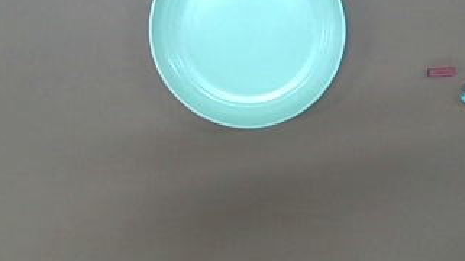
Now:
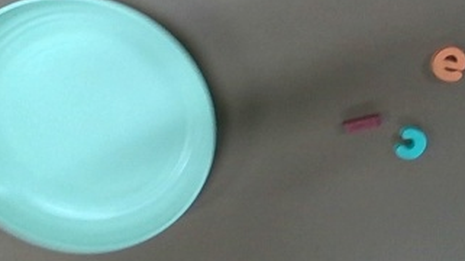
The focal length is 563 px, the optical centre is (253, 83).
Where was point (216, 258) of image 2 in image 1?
[314, 157]
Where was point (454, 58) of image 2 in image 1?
out of view
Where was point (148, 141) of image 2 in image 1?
[289, 53]
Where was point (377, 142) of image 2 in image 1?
[450, 88]
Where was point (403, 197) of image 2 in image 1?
[460, 136]
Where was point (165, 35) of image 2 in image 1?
out of view
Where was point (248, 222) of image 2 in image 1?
[344, 133]
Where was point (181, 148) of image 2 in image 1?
[312, 63]
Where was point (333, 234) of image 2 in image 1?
[404, 155]
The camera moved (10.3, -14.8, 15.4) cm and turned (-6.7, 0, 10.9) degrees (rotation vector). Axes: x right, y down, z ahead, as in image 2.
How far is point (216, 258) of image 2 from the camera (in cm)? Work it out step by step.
Match in image 1: (314, 157)
Lens distortion: small
With the camera's turn undone = (314, 157) rotated by (6.7, 0, -10.9) degrees = (320, 78)
Disparity in y = 78 - 258 = -180 px
Pixels from centre = 78 - 83 = -5 px
Depth = (focal length * move down - pixels from centre * move ahead) / disparity = (563 * (-14.8) - (-5) * 15.4) / (-180) = (-8332.4 - (-77)) / (-180) = -8255.4 / (-180) = 45.9 cm
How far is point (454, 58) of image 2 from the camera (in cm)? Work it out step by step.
Match in image 1: out of view, so can't triangulate
Estimated depth: about 41.5 cm
